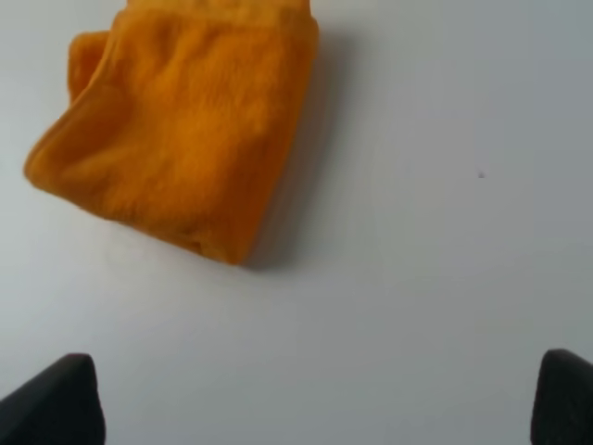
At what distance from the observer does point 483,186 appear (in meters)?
0.375

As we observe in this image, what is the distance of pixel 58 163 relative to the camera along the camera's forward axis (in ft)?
1.228

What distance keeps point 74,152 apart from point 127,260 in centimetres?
10.1

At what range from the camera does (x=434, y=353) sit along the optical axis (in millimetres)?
353

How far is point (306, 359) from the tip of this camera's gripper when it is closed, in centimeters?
26.3

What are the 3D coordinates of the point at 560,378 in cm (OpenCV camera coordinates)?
(5.0, 2.9, 10.7)

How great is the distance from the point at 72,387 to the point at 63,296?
0.375m

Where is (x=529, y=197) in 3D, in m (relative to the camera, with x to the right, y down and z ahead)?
(0.152, -0.019, 0.364)

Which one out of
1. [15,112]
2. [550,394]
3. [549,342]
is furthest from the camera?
[15,112]

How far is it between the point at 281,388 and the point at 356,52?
0.258 metres

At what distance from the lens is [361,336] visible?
1.212 ft

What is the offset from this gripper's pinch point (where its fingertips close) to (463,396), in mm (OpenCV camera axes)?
(98, 72, 221)

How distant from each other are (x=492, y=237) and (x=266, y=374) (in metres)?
0.175

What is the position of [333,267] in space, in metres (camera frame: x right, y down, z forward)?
(0.027, 0.029, 0.390)

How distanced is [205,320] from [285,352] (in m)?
0.067

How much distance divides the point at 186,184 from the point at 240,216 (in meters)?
0.041

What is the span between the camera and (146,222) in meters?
0.372

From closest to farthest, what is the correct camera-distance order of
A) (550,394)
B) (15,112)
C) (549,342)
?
(550,394), (549,342), (15,112)

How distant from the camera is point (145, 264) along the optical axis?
0.437 m

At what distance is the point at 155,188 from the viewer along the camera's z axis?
371mm

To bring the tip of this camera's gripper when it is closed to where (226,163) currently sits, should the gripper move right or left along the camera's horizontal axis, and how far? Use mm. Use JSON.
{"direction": "left", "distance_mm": 49}

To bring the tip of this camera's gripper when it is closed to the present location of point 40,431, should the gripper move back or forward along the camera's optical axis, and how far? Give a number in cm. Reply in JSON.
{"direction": "back", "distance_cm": 2.5}

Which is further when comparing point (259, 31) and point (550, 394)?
point (259, 31)

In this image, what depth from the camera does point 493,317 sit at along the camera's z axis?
34.9cm

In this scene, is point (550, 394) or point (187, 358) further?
point (187, 358)

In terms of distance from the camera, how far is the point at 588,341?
33.1cm
